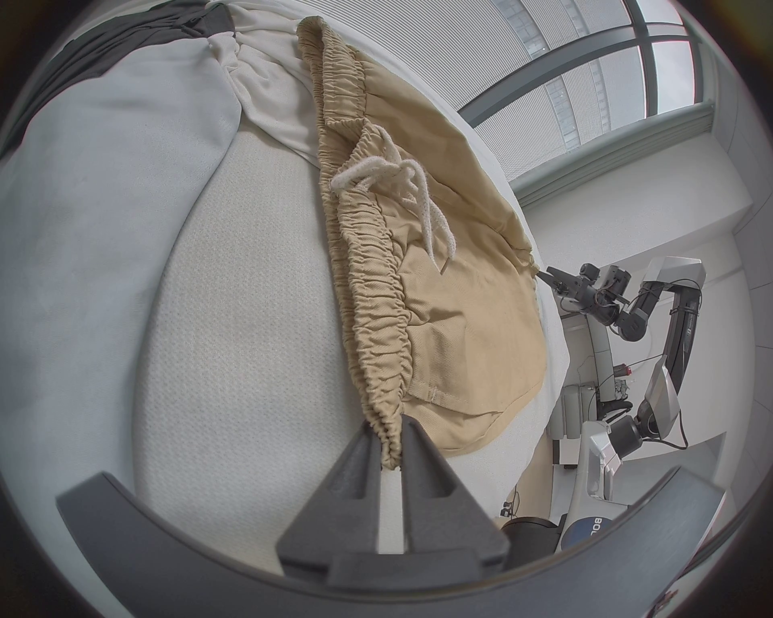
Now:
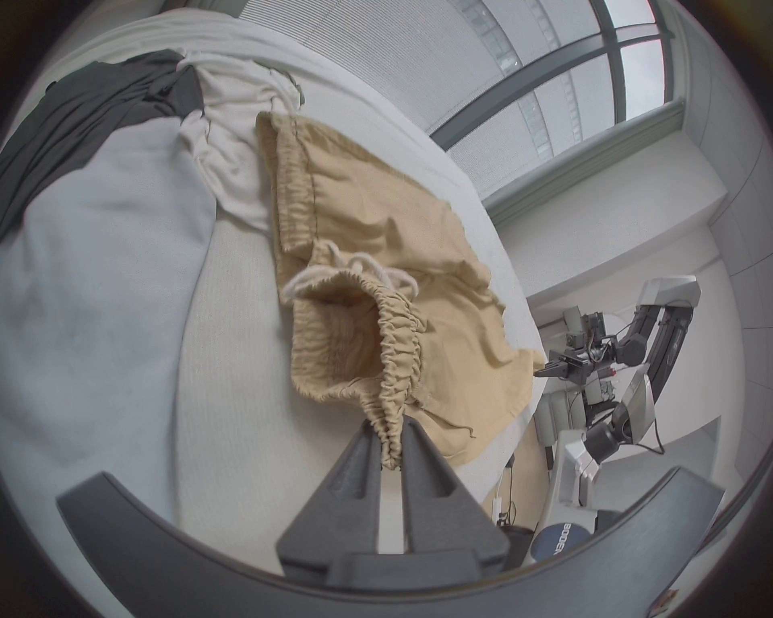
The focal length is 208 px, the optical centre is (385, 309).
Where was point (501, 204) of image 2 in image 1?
[527, 188]
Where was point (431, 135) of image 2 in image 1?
[458, 111]
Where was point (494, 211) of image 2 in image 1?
[519, 194]
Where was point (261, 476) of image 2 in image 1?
[270, 459]
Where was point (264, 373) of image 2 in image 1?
[284, 307]
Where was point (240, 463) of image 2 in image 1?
[238, 438]
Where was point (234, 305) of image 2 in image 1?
[251, 218]
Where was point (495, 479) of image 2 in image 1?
[524, 467]
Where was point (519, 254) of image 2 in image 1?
[542, 240]
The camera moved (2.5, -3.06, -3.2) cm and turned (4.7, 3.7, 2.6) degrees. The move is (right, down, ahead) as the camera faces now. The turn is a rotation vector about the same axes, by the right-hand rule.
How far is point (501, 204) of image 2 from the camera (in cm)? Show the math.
Same point in image 1: (527, 188)
Lens distortion: too large to triangulate
Depth by eye ~ 158.4 cm
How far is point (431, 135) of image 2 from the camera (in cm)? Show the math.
Same point in image 1: (458, 111)
Lens distortion: too large to triangulate
Depth by eye ~ 112.8 cm
